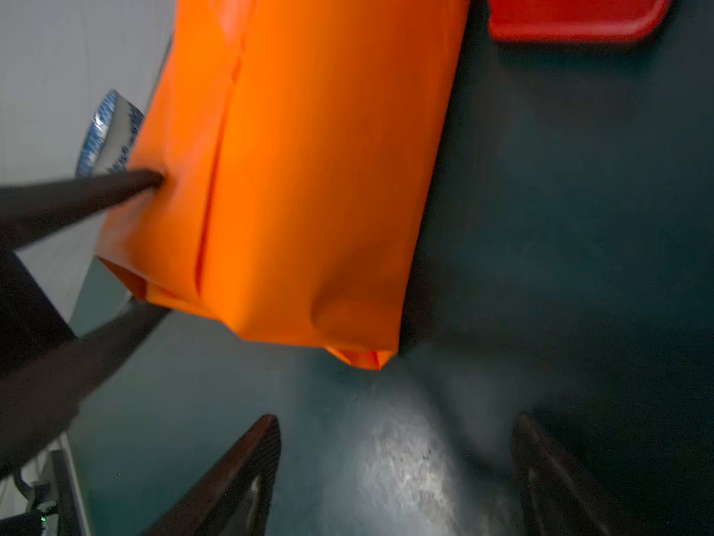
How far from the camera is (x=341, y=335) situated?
10.3cm

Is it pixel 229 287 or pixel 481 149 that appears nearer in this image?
pixel 229 287

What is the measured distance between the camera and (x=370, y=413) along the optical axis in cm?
13.7

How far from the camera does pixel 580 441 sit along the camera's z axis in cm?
8.6

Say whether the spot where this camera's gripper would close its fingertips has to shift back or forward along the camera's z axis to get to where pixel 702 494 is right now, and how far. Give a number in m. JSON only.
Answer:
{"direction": "back", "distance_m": 0.028}

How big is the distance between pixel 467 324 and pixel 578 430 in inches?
1.81

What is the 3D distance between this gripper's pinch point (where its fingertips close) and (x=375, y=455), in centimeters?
4.5

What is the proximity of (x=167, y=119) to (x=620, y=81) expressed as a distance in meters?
0.174

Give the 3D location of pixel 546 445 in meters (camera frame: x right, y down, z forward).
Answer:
(0.052, 0.045, 0.077)

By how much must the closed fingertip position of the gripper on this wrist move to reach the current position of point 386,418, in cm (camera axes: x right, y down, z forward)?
(0.3, 1.3, 3.6)

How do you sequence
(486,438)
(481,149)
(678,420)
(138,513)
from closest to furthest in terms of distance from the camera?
(678,420) < (486,438) < (481,149) < (138,513)

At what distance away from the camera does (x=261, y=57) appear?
88 millimetres

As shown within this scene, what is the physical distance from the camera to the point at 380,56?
0.095 meters

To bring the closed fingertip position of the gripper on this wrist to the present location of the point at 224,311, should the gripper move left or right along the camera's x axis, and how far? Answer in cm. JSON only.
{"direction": "left", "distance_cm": 4.6}

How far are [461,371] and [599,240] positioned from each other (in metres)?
0.065

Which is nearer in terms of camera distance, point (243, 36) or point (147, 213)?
point (243, 36)

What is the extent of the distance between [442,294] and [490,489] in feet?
0.216

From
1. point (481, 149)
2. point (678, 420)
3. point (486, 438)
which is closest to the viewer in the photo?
point (678, 420)

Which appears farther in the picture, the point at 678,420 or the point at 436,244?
the point at 436,244

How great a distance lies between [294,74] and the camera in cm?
8.7

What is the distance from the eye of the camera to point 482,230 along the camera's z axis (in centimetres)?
11.8

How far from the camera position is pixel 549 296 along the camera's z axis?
98mm

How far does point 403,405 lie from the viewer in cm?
12.7

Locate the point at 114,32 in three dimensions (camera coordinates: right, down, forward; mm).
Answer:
(-375, -346, 509)

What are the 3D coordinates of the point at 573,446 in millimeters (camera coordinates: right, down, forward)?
(67, 52, 86)

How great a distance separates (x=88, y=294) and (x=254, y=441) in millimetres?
555

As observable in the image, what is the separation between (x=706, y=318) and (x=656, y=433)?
3.3cm
